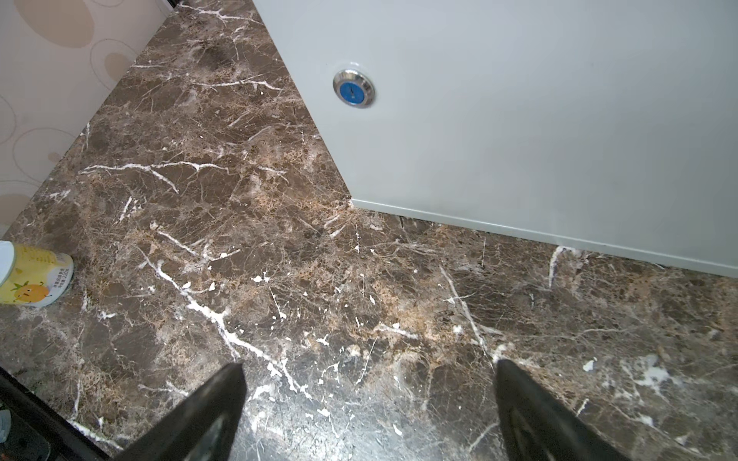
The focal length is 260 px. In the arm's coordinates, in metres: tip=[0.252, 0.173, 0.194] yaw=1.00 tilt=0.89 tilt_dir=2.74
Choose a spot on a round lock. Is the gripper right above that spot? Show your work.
Round lock: at (352, 85)
Where the gripper would land: (404, 355)
Gap right in the picture ~ -0.009 m
Gap up in the picture ~ 0.142 m
Picture right, in the arm's axes = (cos(yaw), sin(yaw)) = (cos(1.00), sin(1.00)) = (0.540, 0.841)
Picture up, in the arm's axes = (-sin(yaw), cos(yaw)) = (-0.841, 0.540)
Move = gap right * picture right + gap up * picture up = -0.009 * (0.540, 0.841) + 0.142 * (-0.841, 0.540) = (-0.124, 0.069) m
Target = tip + move = (0.252, 0.173) + (-0.124, 0.069) = (0.128, 0.242) m
Length of the move = sqrt((-0.124)**2 + 0.069**2) = 0.142 m
Lined up (within 0.02 m)? 0.142 >= 0.02, so no
